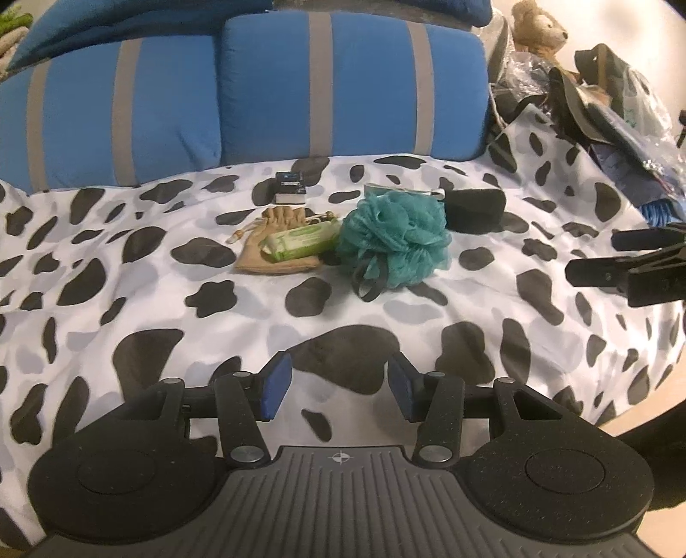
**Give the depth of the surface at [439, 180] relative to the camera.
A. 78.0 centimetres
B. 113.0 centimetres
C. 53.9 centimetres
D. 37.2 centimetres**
C

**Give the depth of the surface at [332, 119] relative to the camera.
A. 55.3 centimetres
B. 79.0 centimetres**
A

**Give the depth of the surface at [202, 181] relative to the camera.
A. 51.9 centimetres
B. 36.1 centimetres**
A

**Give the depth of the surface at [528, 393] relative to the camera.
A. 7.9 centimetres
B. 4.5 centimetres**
A

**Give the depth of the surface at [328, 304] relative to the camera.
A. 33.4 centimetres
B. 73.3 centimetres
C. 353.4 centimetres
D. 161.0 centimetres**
A

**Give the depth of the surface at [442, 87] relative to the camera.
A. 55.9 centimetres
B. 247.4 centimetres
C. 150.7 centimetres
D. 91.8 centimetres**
A

